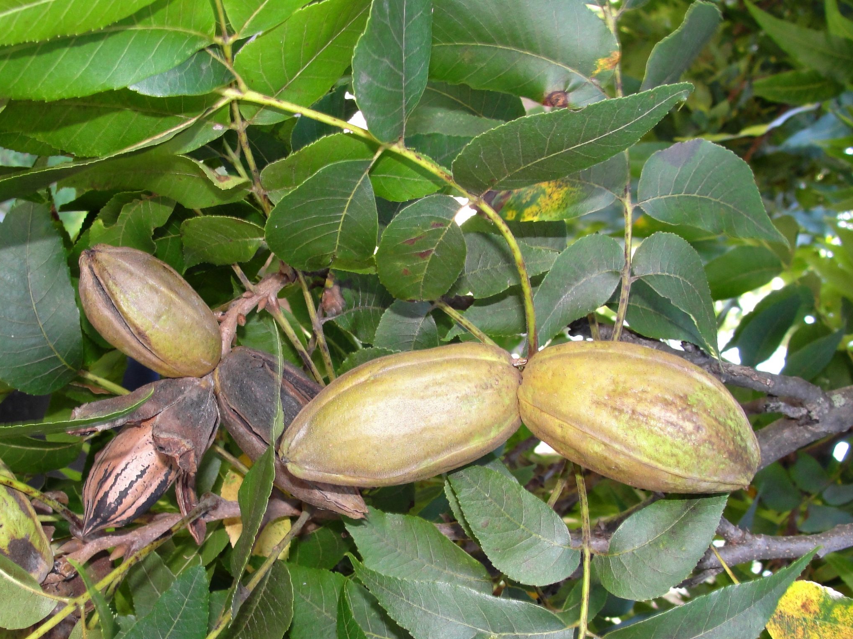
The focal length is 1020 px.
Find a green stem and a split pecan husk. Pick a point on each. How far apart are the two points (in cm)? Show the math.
Green stem: at (429, 169), depth: about 19.7 cm
Split pecan husk: at (149, 453), depth: about 21.0 cm
Gap in the image plane: about 7.9 cm
Depth gap = 21.0 - 19.7 = 1.3 cm
Total distance = sqrt(gap in the image plane^2 + depth gap^2) = sqrt(7.9^2 + 1.3^2) = 8.0 cm
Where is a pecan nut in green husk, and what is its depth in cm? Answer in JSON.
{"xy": [405, 416], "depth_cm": 18.9}
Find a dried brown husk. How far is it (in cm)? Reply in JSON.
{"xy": [257, 420], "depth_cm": 20.9}
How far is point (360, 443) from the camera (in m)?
0.190
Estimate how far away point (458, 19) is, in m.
0.203
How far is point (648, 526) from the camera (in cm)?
20.4
